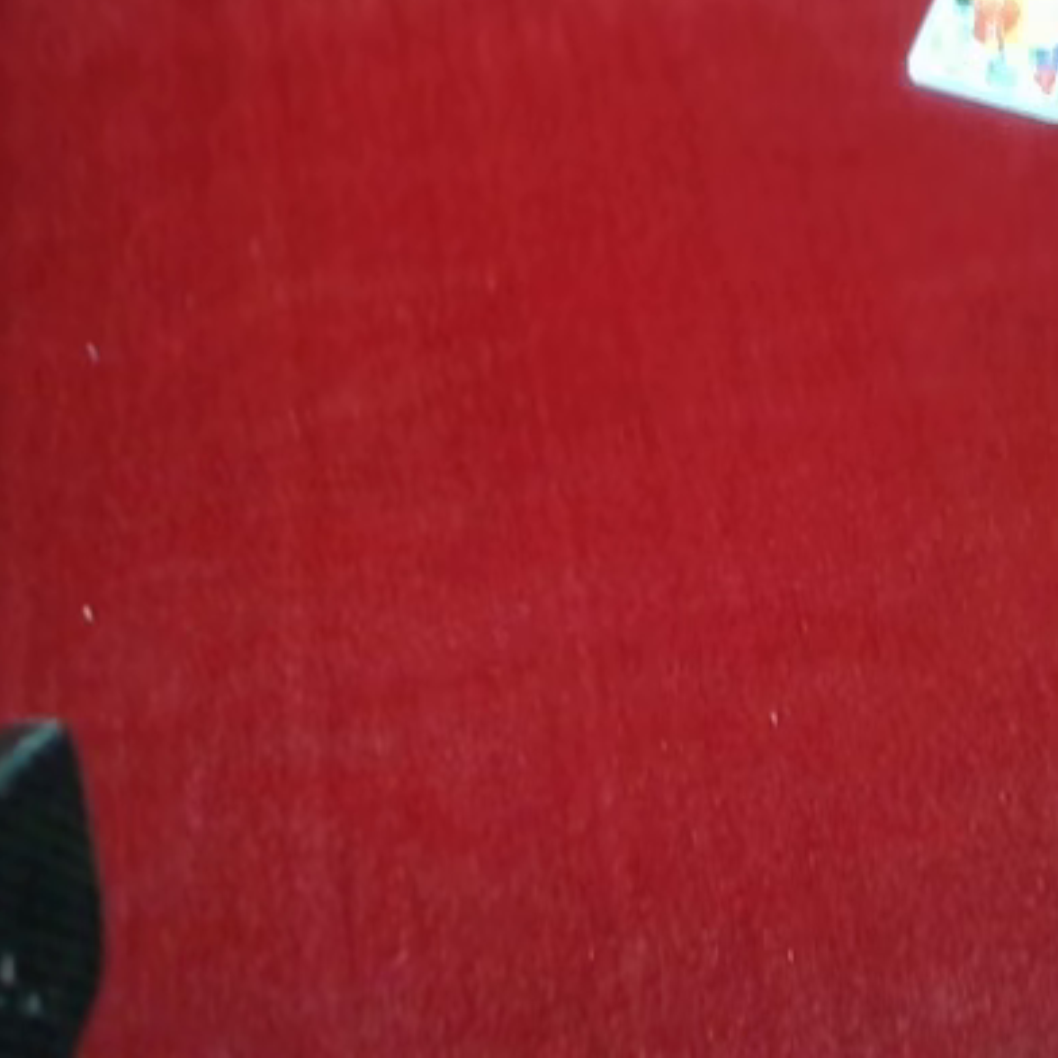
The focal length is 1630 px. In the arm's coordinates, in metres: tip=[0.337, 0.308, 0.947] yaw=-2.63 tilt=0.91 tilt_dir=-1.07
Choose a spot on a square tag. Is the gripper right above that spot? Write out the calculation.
Square tag: at (1018, 20)
Going straight down, the gripper lands: below the image
Offset right in the image ≈ 0.089 m
Offset up in the image ≈ 0.292 m
Image right, in the arm's axes = (cos(yaw), sin(yaw)) = (cos(-2.63), sin(-2.63)) = (-0.872, -0.490)
Image up, in the arm's axes = (-sin(yaw), cos(yaw)) = (0.490, -0.872)
Move = offset right × image right + offset up × image up = 0.089 × (-0.872, -0.490) + 0.292 × (0.490, -0.872) = (0.065, -0.298) m
Target = tip + move = (0.337, 0.308) + (0.065, -0.298) = (0.402, 0.010) m
Length of the move = √(0.065² + (-0.298)²) = 0.305 m
Lined up (within 0.02 m)? 0.305 ≥ 0.02, so no
